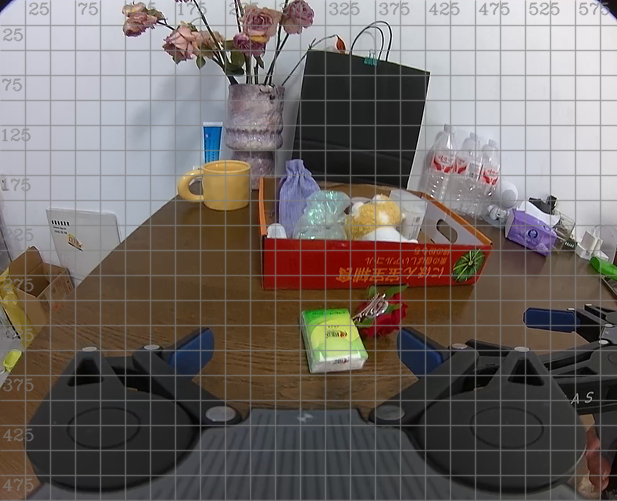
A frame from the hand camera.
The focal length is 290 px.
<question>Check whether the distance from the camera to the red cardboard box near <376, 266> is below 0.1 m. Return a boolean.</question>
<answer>false</answer>
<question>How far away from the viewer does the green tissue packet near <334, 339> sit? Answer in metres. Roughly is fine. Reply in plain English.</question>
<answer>0.25 m, roughly.</answer>
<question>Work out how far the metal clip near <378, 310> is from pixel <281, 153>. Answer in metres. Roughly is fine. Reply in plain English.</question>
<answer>About 0.53 m.</answer>
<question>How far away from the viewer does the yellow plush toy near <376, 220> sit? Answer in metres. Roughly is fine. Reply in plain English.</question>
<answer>Somewhere near 0.38 m.</answer>
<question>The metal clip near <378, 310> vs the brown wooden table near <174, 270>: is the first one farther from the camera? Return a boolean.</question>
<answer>false</answer>
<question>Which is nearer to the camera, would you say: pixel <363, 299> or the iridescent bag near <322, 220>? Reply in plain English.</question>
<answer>Pixel <363, 299>.</answer>
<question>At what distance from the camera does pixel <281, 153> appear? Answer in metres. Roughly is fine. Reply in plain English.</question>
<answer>Maybe 0.69 m.</answer>
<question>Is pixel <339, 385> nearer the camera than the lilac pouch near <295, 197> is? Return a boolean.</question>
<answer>true</answer>
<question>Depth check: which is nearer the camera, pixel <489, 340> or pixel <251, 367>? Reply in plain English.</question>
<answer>Pixel <251, 367> is nearer the lens.</answer>
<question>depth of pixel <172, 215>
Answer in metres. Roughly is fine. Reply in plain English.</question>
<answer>Looks like 0.48 m.</answer>
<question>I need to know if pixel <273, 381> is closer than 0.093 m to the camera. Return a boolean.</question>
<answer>false</answer>
